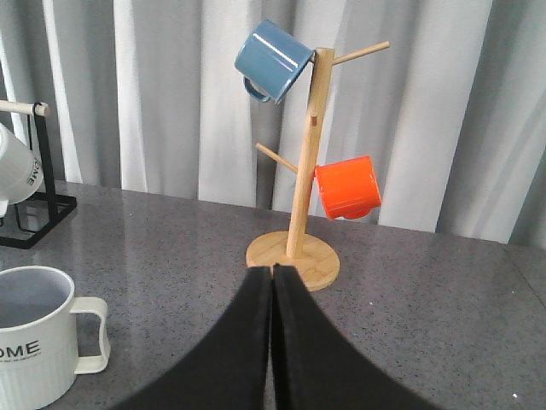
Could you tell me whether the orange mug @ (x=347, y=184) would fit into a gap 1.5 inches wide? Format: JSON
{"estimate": false}
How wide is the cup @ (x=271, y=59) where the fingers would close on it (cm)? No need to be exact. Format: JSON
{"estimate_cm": 7}
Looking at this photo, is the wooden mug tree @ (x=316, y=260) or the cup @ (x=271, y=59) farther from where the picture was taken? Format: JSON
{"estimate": "wooden mug tree"}
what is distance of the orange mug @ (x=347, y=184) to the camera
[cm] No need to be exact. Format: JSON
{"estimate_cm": 50}
